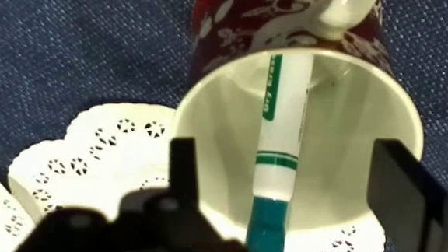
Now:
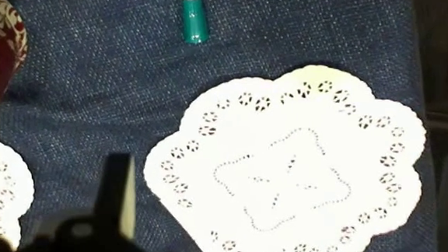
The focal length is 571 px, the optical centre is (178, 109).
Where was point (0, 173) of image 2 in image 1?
hidden
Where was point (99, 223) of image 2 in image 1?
on the gripper
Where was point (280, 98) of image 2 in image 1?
out of view
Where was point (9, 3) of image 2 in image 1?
out of view
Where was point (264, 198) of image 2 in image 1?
out of view
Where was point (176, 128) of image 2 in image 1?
out of view
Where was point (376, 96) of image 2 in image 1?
out of view
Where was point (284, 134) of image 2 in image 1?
out of view
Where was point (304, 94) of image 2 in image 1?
out of view
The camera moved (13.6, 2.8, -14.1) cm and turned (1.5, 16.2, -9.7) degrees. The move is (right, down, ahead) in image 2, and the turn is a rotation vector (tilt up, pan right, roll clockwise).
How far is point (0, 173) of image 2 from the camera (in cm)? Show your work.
Same point in image 1: hidden, so can't triangulate
Estimated depth ≈ 49.8 cm
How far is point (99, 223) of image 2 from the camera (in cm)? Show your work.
Same point in image 1: it moves with the camera, so can't triangulate
Estimated depth ≈ 11.9 cm
